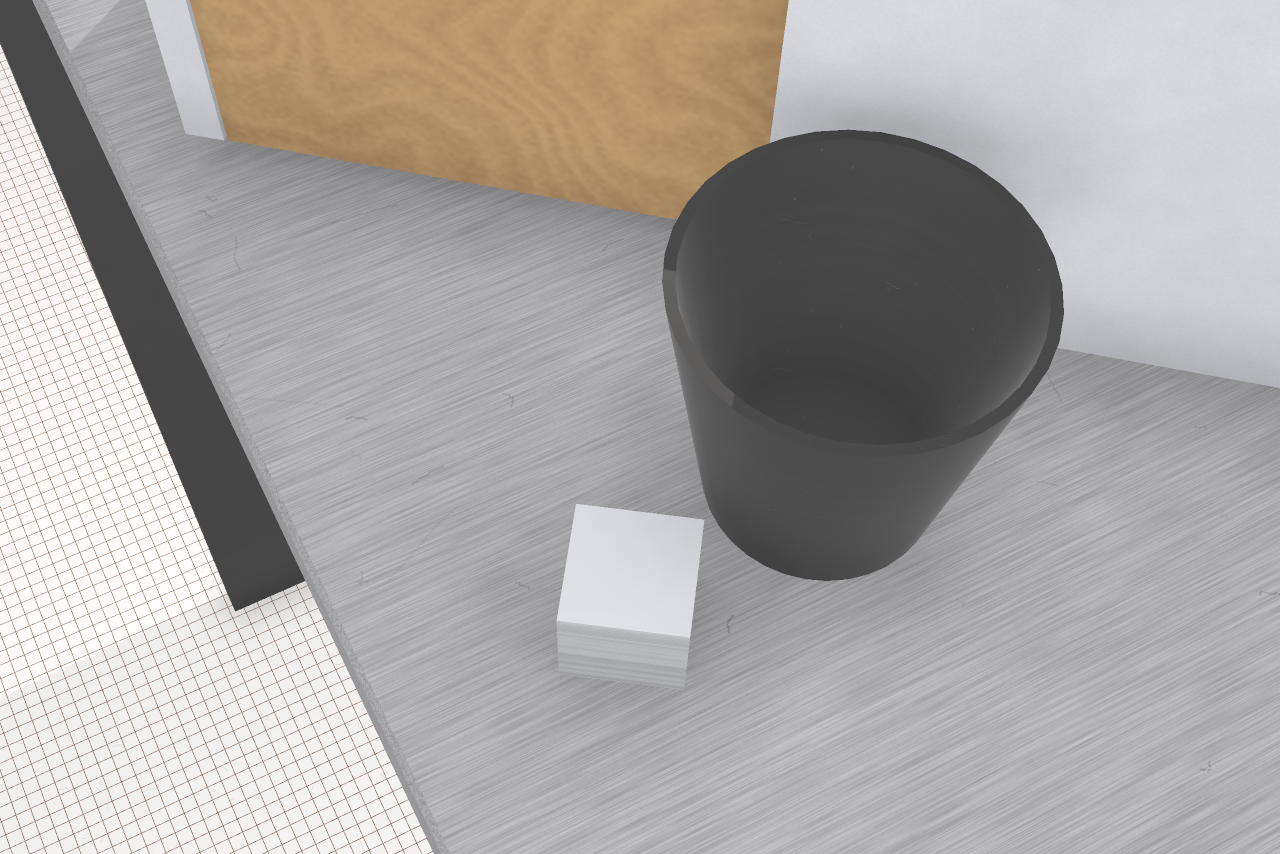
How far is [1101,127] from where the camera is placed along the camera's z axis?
41.5 cm

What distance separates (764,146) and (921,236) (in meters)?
0.049

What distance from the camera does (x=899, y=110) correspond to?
0.424m

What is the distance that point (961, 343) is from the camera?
440 millimetres

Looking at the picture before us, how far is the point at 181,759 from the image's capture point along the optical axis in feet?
4.602

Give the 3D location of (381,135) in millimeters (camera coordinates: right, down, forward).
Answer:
(-74, -84, 497)

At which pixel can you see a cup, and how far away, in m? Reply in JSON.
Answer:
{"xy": [852, 340], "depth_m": 0.468}

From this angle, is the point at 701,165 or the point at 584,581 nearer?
the point at 584,581

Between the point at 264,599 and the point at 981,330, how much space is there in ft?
3.730

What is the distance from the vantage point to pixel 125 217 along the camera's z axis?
1032mm

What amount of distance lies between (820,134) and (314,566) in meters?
0.171

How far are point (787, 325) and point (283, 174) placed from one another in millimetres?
164

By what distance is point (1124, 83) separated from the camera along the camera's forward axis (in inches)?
15.81

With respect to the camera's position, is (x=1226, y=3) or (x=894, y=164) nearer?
(x=1226, y=3)

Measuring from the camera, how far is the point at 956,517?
463 millimetres

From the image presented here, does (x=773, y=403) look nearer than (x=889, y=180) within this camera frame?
No

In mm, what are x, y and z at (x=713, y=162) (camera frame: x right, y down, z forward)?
(20, -73, 478)

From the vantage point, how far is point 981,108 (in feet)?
1.371
